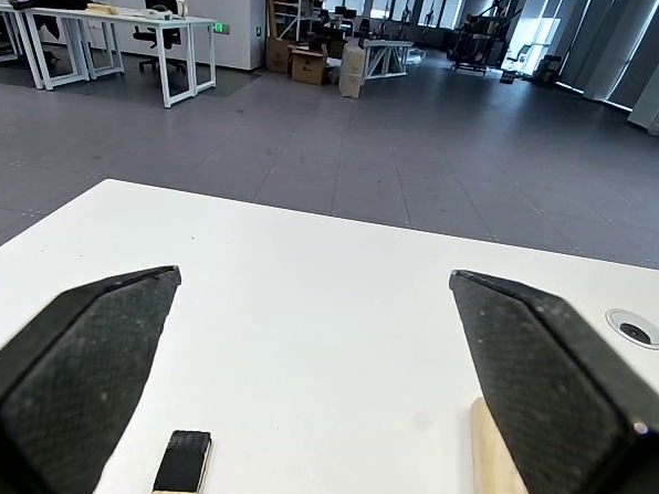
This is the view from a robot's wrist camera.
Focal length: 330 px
Which is closer: the spot at (x=249, y=363), the crossbar seen at (x=181, y=464)?
Answer: crossbar seen at (x=181, y=464)
distance from the crossbar seen at (x=181, y=464) to the spot at (x=114, y=209), in centimeters? Leave out the unit.
Answer: 35.0
Tell me the distance between the camera and the spot at (x=594, y=267). Measure in centimeters. Leave out the unit.
Answer: 46.6
